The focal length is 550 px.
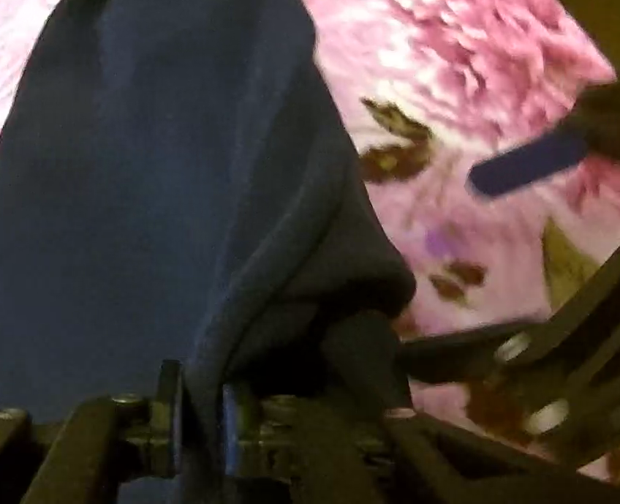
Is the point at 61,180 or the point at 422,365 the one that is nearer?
the point at 422,365

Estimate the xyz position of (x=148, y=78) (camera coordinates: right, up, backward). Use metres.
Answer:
(-0.083, 0.093, -0.271)

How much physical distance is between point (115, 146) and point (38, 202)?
0.049 metres

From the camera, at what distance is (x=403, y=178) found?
288mm

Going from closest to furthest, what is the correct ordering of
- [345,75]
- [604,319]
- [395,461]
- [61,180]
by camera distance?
[395,461] < [604,319] < [61,180] < [345,75]

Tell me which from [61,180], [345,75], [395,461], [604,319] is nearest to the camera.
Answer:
[395,461]

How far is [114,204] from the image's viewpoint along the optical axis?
0.816 ft

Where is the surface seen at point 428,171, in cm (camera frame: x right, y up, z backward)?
(6.5, 4.3, -29.2)

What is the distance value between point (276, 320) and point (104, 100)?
183 mm

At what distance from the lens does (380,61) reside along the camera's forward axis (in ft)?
1.107

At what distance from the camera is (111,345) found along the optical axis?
0.716 ft

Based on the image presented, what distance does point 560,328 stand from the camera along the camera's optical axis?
0.136m

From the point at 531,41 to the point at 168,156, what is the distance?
281 millimetres

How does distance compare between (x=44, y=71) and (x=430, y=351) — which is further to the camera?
(x=44, y=71)

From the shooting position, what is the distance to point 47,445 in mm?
82

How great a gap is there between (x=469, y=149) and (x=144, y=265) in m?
0.190

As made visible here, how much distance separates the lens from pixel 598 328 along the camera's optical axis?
0.433 feet

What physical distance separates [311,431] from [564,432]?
3.00 inches

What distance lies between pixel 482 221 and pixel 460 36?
6.31 inches

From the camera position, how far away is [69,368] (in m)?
0.212

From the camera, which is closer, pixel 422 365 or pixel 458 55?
pixel 422 365

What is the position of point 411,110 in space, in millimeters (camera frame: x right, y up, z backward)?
(63, 84, -318)

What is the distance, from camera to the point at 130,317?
22.4cm
